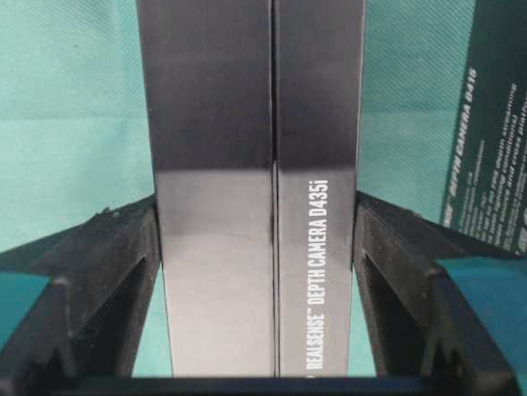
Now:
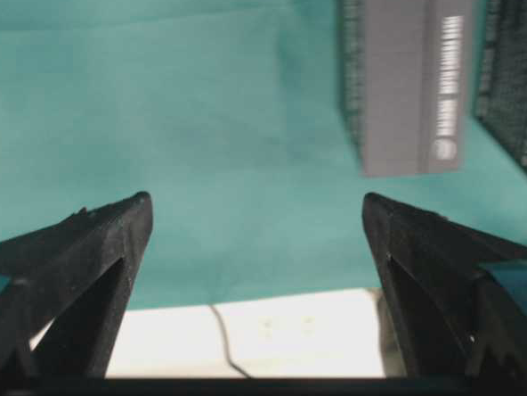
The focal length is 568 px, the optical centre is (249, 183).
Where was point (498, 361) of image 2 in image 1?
on the gripper
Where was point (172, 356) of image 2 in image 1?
out of view
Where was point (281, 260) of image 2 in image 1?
out of view
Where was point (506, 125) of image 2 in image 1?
hidden
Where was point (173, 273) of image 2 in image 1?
out of view
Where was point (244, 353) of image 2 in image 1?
out of view
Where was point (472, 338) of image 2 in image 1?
on the gripper
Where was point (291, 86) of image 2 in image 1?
hidden
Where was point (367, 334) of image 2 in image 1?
out of view
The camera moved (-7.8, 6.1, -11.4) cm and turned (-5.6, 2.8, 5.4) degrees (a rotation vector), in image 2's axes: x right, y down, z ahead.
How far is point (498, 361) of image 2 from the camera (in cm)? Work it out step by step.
Same point in image 1: it moves with the camera, so can't triangulate
Depth by eye ≈ 8.8 cm
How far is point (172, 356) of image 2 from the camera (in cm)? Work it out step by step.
Same point in image 1: out of view, so can't triangulate
Depth by eye ≈ 48.4 cm
